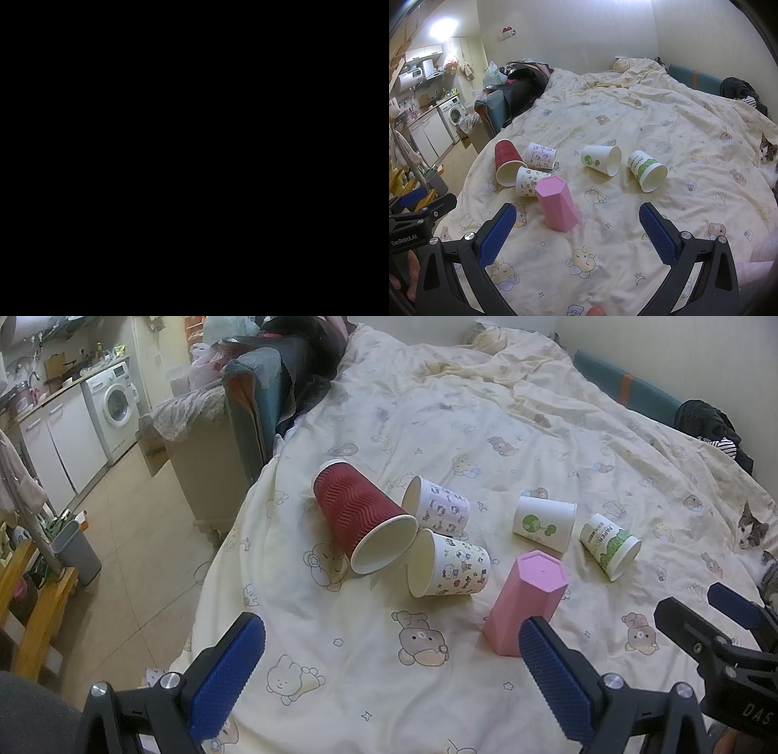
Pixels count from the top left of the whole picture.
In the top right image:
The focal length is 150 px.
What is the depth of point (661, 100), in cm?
66.7
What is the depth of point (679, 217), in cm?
23.1
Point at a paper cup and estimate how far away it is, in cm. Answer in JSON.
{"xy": [602, 159], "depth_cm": 32.5}
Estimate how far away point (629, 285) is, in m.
0.157
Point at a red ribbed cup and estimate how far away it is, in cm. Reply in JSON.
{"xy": [506, 161], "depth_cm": 32.6}
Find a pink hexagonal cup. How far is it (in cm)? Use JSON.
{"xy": [556, 203], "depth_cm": 22.6}
